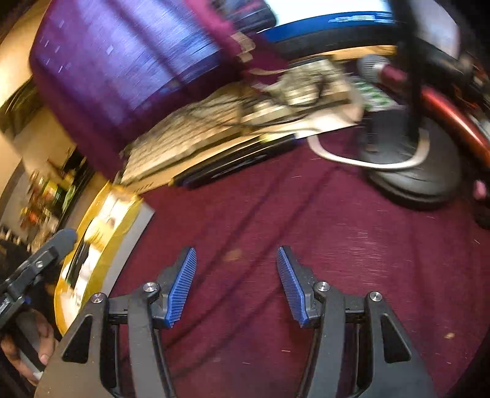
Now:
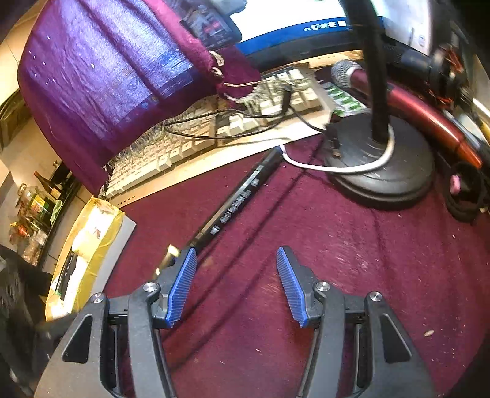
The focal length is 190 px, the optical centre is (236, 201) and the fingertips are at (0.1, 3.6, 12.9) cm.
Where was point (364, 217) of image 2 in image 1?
[397, 216]
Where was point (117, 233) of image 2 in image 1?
[133, 222]
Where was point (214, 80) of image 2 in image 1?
[239, 66]
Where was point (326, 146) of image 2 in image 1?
[363, 140]
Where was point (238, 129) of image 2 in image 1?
[266, 117]
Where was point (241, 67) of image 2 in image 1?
[268, 54]
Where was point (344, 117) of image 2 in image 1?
[374, 112]
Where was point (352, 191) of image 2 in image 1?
[386, 189]
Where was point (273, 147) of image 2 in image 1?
[304, 138]
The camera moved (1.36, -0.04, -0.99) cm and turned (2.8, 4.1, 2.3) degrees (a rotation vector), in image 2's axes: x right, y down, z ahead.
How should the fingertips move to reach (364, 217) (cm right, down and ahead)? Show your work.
Same point in image 1: (397, 216)
Lens distortion: too large to triangulate
Estimated depth ~ 11.1 cm
Right of the camera ~ 9.0 cm
Down from the camera ~ 1.1 cm
From the fingertips = (right, down, depth) - fingertips = (9.0, 1.1, 11.1) - (0.1, 3.6, 12.9) = (8.9, -2.5, -1.8) cm
Between the fingers? no
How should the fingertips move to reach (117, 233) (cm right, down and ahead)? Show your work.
Same point in image 1: (133, 222)
Lens distortion: too large to triangulate
Estimated depth ~ 22.0 cm
Right of the camera ~ -16.2 cm
Down from the camera ~ 4.4 cm
From the fingertips = (right, down, depth) - fingertips = (-16.2, 4.4, 22.0) - (0.1, 3.6, 12.9) = (-16.3, 0.8, 9.1) cm
Between the fingers? no
